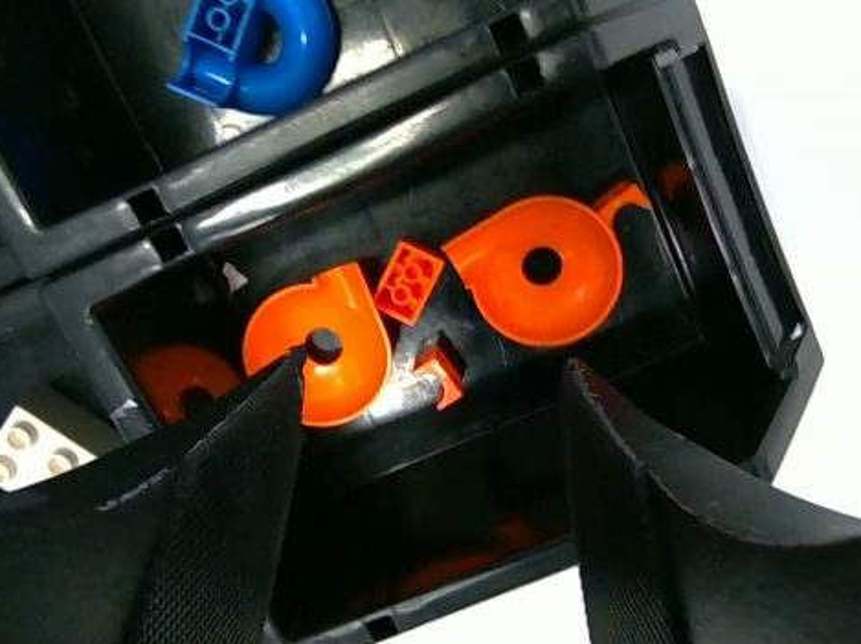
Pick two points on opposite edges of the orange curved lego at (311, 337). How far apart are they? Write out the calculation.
Actual size ~ 4.7 cm
Edges: (290, 288), (346, 420)
Apparent size = sqrt((346 - 290)**2 + (420 - 288)**2) = 143 px
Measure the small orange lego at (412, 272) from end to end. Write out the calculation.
Actual size ~ 2.6 cm
Edges: (390, 316), (425, 247)
Apparent size = sqrt((425 - 390)**2 + (316 - 247)**2) = 77 px
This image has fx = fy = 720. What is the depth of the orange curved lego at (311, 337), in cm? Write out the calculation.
Depth = focal length * actual size / apparent size = 720 * 4.7 / 143 = 23.7 cm
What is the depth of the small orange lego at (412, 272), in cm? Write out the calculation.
Depth = focal length * actual size / apparent size = 720 * 2.6 / 77 = 24.3 cm
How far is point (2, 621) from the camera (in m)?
0.055
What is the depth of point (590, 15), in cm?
15.5
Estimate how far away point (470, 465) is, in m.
0.239
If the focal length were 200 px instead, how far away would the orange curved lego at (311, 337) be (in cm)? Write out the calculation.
Depth = focal length * actual size / apparent size = 200 * 4.7 / 143 = 6.6 cm
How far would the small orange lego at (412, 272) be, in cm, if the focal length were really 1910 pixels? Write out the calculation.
Depth = focal length * actual size / apparent size = 1910 * 2.6 / 77 = 64.5 cm
